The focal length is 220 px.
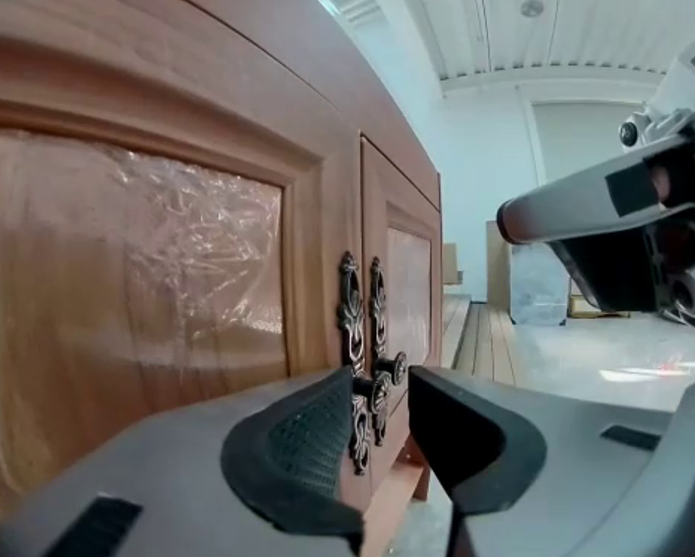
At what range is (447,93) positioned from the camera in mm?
2291

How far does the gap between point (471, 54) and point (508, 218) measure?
342.3 centimetres

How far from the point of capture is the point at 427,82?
2139mm

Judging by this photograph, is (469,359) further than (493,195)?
No

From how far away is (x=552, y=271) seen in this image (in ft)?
5.332

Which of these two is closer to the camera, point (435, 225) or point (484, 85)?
point (435, 225)

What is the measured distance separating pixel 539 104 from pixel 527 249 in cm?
219.6

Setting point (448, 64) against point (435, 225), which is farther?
point (448, 64)

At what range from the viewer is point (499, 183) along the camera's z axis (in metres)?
2.240

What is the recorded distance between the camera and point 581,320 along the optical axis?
5.275 feet

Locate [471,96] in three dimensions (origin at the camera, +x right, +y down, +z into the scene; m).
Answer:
(1.613, -2.471, 2.204)

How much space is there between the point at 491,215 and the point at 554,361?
6.251 ft

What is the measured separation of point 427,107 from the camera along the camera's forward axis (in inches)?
100.10

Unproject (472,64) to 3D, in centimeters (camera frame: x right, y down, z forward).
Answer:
(152.7, -274.8, 188.6)

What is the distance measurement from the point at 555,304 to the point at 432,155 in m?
2.347

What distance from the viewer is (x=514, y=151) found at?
207.4cm

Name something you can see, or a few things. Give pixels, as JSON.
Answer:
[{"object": "door knobs", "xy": [387, 367]}]

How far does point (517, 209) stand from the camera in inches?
3.82
